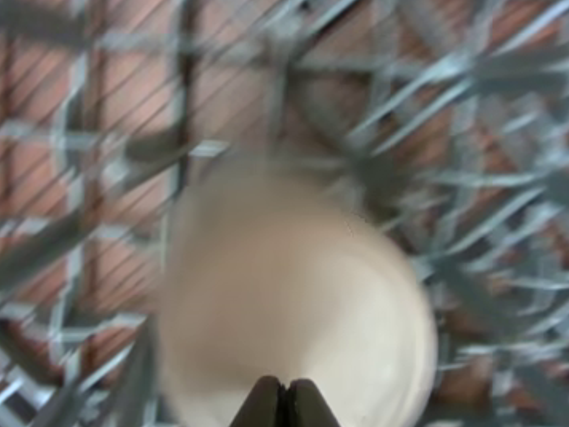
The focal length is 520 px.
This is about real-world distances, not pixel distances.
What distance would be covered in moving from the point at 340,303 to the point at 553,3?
15.9 cm

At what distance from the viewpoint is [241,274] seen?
4.50 inches

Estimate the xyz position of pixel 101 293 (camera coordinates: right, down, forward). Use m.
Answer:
(-0.080, 0.035, 0.225)

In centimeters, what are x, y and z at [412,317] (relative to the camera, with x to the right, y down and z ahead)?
(2.8, 2.3, 11.4)

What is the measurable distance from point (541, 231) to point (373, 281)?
5.08 inches

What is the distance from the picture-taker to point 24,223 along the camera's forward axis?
21.6cm

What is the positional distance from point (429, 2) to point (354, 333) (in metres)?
0.14

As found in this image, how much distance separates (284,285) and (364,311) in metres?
0.02

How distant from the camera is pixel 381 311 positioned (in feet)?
0.37

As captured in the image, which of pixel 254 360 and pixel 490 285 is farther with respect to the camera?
pixel 490 285

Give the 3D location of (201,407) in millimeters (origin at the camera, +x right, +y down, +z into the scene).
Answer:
(-18, 42, 112)

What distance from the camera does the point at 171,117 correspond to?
210mm

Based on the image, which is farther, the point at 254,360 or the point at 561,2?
the point at 561,2

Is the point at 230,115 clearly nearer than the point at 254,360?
No

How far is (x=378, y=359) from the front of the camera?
0.365ft

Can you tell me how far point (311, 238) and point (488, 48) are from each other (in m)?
0.14

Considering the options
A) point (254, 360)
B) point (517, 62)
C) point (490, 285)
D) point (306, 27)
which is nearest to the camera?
point (254, 360)

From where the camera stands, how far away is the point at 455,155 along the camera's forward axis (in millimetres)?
201

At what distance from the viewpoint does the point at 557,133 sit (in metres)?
0.20

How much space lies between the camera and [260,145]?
0.21 m

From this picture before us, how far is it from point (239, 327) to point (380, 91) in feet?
0.40

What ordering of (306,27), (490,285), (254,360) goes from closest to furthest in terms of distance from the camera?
1. (254,360)
2. (306,27)
3. (490,285)

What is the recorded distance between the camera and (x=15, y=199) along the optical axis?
0.714ft
